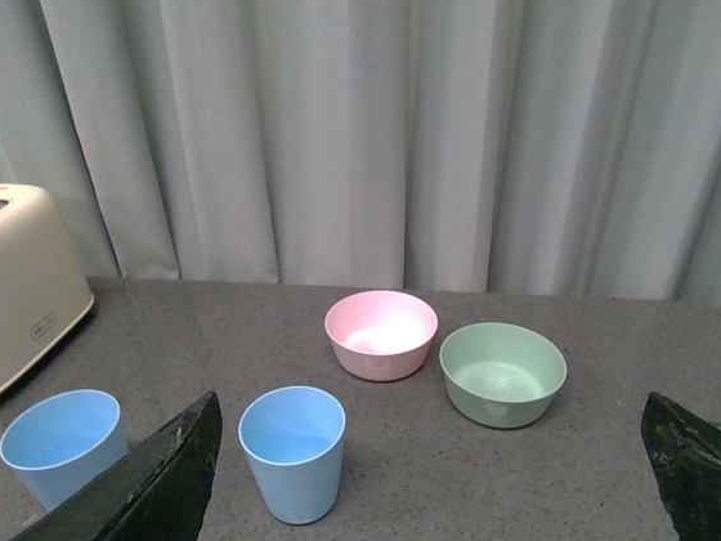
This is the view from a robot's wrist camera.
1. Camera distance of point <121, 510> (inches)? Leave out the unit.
2.7
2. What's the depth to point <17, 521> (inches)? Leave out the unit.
15.6
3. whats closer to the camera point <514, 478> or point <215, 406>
point <215, 406>
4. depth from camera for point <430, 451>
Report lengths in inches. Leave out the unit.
17.3
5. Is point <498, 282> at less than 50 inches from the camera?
yep
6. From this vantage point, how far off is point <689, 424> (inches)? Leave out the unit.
3.3
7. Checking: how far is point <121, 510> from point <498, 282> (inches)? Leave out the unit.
26.8
